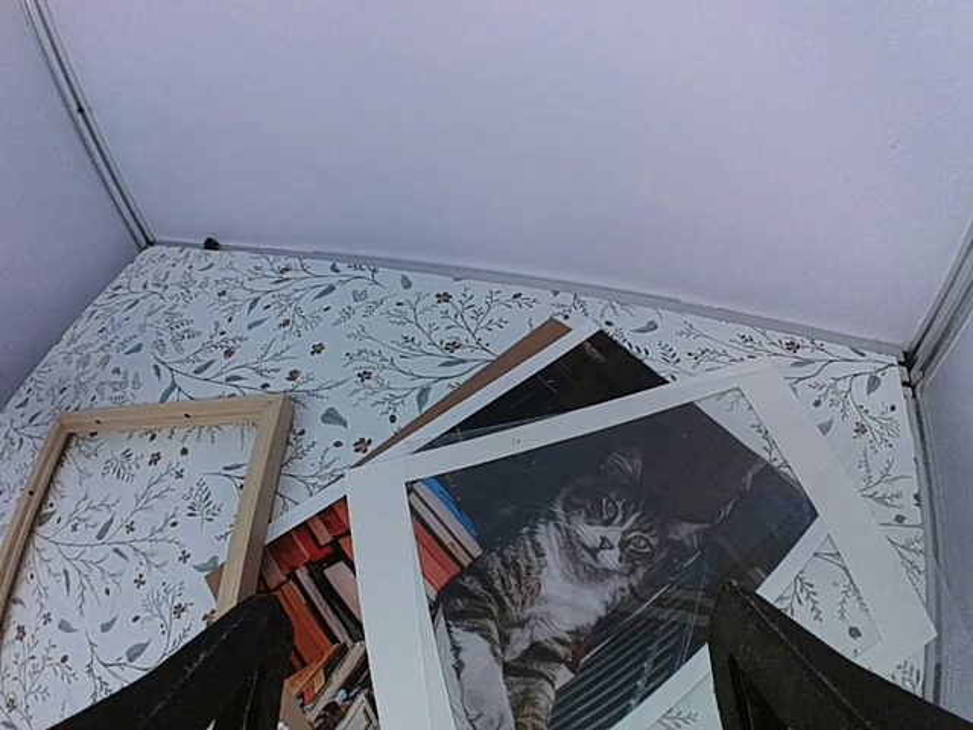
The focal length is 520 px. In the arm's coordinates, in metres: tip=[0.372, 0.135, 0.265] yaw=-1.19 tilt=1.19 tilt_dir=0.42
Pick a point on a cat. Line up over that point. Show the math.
Cat: at (535, 593)
Where the gripper would land: (539, 713)
Offset right in the picture ≈ 0.002 m
Offset up in the picture ≈ 0.084 m
Picture right, in the arm's axes = (cos(yaw), sin(yaw)) = (cos(-1.19), sin(-1.19)) = (0.372, -0.928)
Picture up, in the arm's axes = (-sin(yaw), cos(yaw)) = (0.928, 0.372)
Move = offset right · picture right + offset up · picture up = 0.002 · (0.372, -0.928) + 0.084 · (0.928, 0.372) = (0.079, 0.029) m
New position = tip + move = (0.372, 0.135) + (0.079, 0.029) = (0.451, 0.164) m
Length of the move = √(0.079² + 0.029²) = 0.084 m
Already lined up (within 0.02 m)? 0.084 ≥ 0.02, so no
